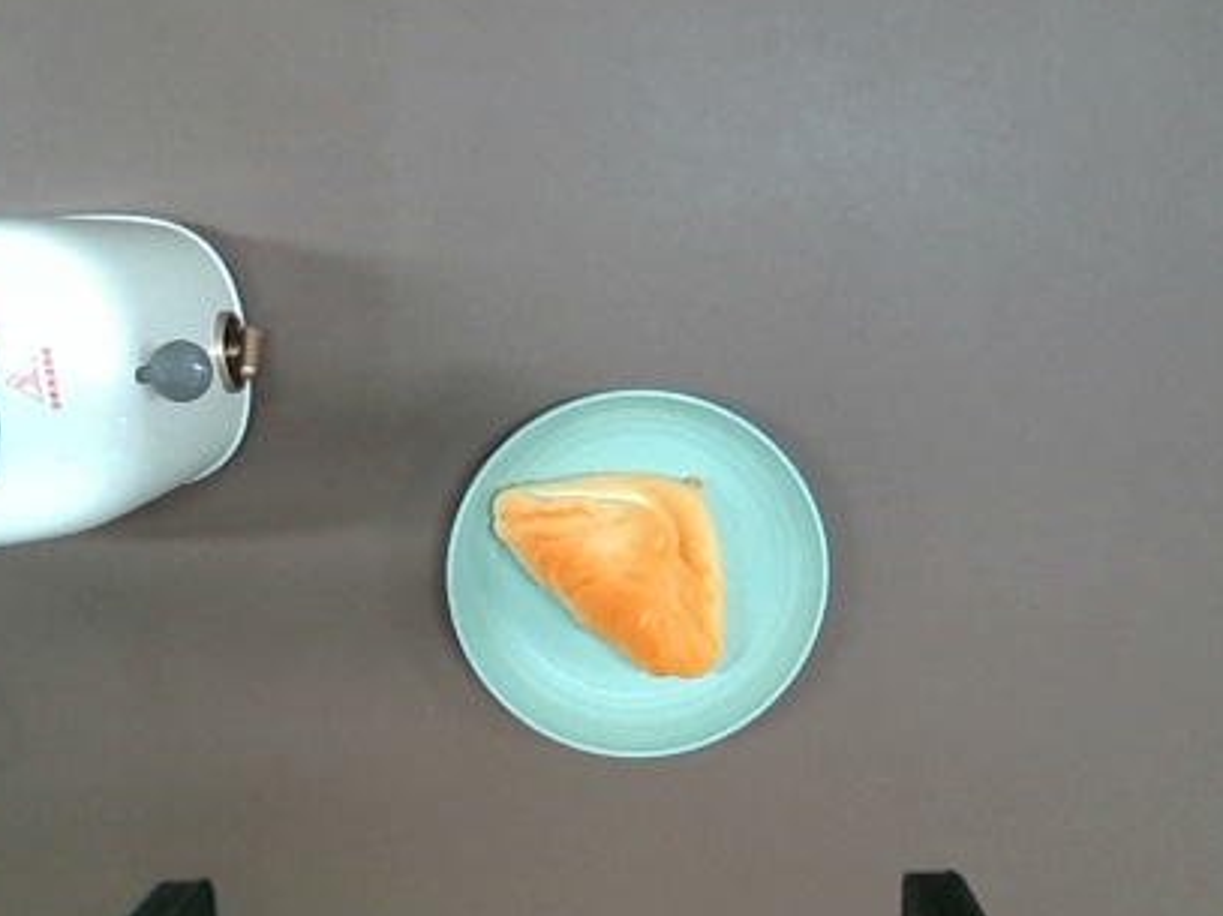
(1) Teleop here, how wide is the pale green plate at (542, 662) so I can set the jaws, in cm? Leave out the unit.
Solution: 20.2
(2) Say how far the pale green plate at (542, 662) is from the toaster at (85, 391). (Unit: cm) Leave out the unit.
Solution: 28.2
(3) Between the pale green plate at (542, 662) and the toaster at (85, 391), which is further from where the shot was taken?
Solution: pale green plate
